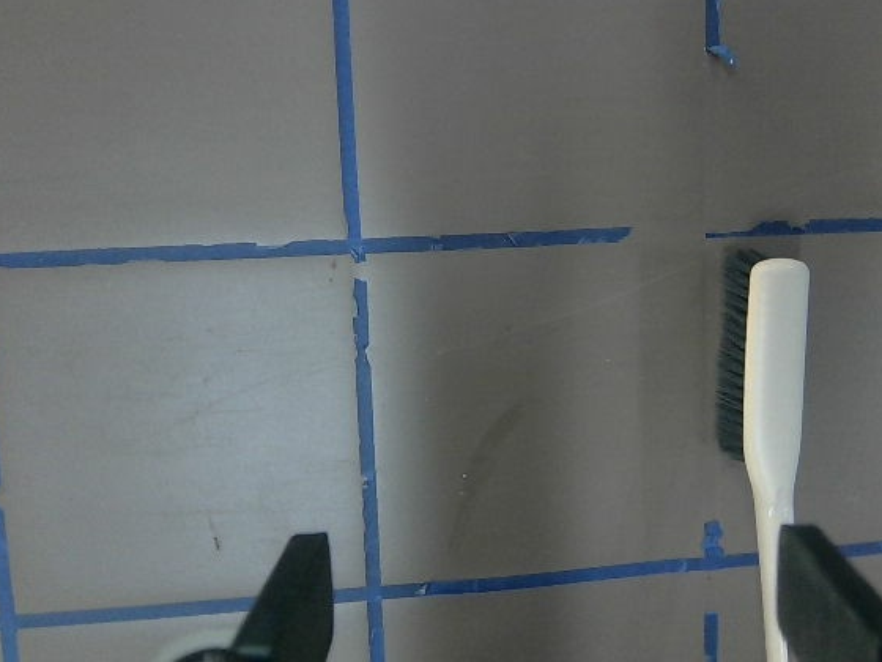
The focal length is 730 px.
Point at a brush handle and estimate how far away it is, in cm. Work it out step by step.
Pixel: (780, 282)
Endpoints: (745, 458), (797, 461)
Size in the image = √((797 - 745)² + (461 - 458)²) = 52 px
Physical size ≈ 3.4 cm
Distance = focal length · physical size / size in the image = 730 · 3.4 / 52 = 47.7 cm
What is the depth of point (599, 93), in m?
0.48
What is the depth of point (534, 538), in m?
0.51
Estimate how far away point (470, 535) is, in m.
0.51
